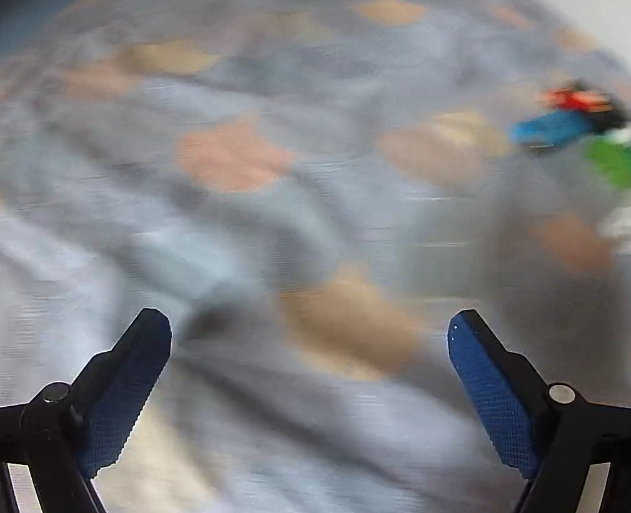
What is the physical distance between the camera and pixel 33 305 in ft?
0.378

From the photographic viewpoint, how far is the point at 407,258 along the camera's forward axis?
0.157 meters

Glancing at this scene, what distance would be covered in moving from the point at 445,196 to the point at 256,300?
105 millimetres

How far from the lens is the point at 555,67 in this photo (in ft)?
0.956

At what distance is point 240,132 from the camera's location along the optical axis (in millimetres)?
173

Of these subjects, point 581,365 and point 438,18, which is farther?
point 438,18

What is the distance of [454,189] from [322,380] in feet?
0.379

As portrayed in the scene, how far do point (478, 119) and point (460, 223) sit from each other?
0.091m

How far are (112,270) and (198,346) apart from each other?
4.4 centimetres

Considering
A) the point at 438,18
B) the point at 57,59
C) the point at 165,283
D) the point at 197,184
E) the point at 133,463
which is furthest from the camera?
the point at 438,18

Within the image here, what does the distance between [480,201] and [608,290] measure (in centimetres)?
9.7

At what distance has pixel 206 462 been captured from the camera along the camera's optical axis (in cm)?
10.5

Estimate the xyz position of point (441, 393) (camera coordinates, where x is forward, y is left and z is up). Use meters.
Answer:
(0.130, -0.046, -0.051)

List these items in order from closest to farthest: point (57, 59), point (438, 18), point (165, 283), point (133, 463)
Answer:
point (133, 463) < point (165, 283) < point (57, 59) < point (438, 18)

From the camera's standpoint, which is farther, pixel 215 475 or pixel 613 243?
pixel 613 243

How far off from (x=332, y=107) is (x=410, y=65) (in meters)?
0.084

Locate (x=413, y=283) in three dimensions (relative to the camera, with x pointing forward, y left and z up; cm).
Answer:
(15.1, -3.9, -1.2)

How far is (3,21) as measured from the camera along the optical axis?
20.1 cm

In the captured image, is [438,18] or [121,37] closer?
[121,37]

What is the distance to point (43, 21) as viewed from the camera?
20.4 cm

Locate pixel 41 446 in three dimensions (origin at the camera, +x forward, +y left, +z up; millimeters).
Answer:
(51, 50, -37)

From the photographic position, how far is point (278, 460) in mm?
110

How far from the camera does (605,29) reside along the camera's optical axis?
35.0 cm
